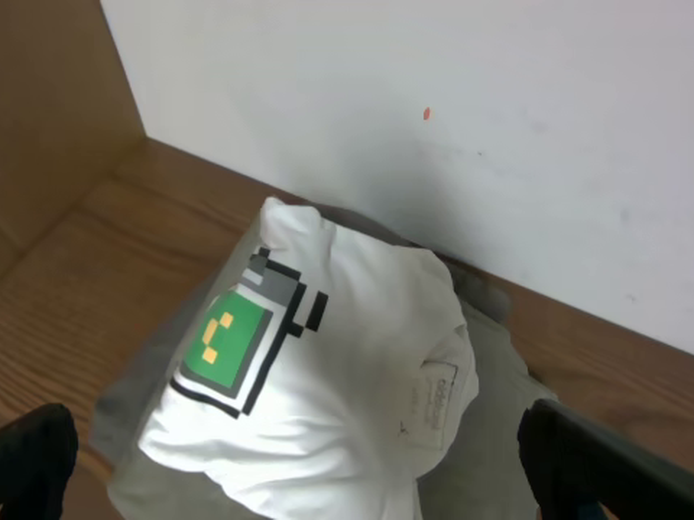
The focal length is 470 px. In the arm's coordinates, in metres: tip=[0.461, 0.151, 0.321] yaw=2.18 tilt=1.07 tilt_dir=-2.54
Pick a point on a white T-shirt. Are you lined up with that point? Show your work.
White T-shirt: at (326, 363)
Going straight down, the gripper lands: below the image
Gap right in the image ≈ 0.024 m
Gap up in the image ≈ 0.098 m
Image right, in the arm's axes = (cos(yaw), sin(yaw)) = (cos(2.18), sin(2.18)) = (-0.572, 0.820)
Image up, in the arm's axes = (-sin(yaw), cos(yaw)) = (-0.820, -0.572)
Move = gap right * image right + gap up * image up = 0.024 * (-0.572, 0.820) + 0.098 * (-0.820, -0.572) = (-0.094, -0.036) m
Goal = tip + move = (0.461, 0.151) + (-0.094, -0.036) = (0.367, 0.115) m
Length of the move = sqrt((-0.094)^2 + (-0.036)^2) = 0.101 m
Lined up (within 0.02 m)? 0.101 >= 0.02, so no
